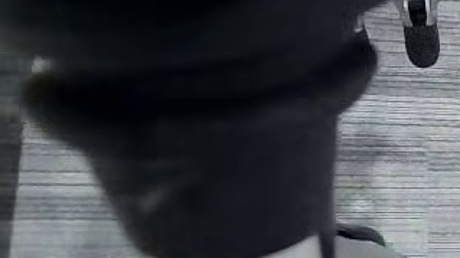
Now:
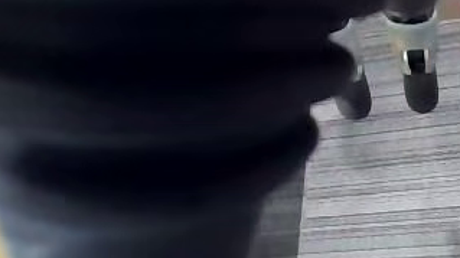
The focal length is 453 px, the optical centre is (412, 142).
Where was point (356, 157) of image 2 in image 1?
hidden
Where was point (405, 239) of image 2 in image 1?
hidden
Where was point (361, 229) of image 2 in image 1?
hidden
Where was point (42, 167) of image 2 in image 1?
on the gripper
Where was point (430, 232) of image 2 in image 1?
hidden
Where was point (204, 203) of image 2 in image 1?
on the gripper
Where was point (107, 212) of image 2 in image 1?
on the gripper
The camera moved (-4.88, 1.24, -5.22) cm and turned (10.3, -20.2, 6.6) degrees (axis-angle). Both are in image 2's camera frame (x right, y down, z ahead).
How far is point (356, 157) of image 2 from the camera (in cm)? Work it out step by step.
Match in image 1: hidden, so can't triangulate
Depth by eye ≈ 70.6 cm
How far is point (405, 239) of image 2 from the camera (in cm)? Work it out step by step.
Match in image 1: hidden, so can't triangulate
Depth by eye ≈ 64.1 cm
